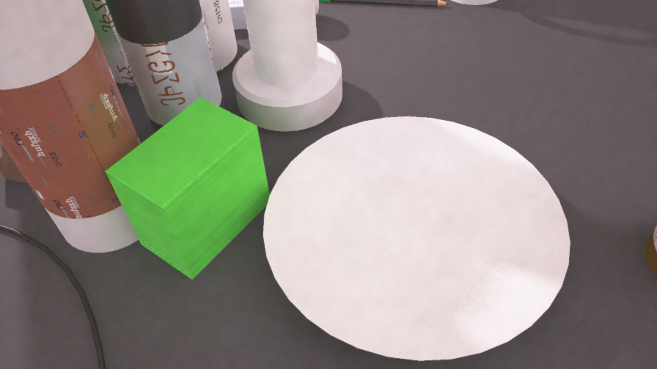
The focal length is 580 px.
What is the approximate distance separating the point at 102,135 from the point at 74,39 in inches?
2.49

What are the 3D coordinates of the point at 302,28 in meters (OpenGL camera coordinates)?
(-0.020, 0.119, -0.438)

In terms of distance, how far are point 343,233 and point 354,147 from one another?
2.99 inches

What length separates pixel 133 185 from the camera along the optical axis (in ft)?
1.137

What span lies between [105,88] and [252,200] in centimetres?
12.7

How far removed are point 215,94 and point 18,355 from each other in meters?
0.222

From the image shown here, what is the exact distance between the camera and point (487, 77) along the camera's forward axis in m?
0.524

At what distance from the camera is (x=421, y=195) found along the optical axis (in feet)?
1.411

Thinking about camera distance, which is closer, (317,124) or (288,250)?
(288,250)

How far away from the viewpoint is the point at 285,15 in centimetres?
42.2

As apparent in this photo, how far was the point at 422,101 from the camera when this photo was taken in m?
0.506

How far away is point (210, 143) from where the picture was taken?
36.8cm

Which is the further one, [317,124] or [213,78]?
[317,124]

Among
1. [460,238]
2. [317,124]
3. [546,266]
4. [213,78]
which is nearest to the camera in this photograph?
[546,266]

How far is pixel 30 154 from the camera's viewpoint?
13.27 inches

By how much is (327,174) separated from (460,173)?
0.101m

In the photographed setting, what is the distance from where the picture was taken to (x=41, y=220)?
435 millimetres

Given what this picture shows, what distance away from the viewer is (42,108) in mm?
314

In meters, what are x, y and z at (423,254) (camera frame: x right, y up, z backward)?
(0.065, -0.048, -0.396)

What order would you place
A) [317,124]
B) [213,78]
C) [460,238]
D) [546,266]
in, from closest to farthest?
[546,266], [460,238], [213,78], [317,124]

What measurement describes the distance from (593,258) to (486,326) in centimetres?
10.4

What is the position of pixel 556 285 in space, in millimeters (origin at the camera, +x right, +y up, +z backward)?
(141, -63, -354)

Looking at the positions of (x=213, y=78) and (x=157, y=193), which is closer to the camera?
(x=157, y=193)
